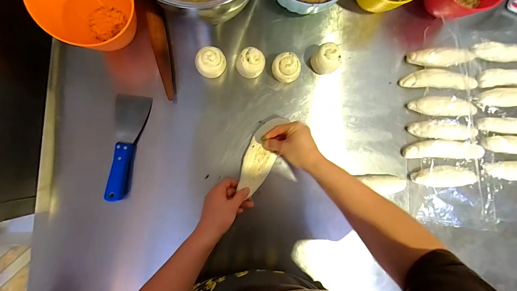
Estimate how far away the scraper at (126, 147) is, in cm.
48.9
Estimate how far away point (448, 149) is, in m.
0.485
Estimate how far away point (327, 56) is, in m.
0.476
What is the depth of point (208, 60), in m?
0.464
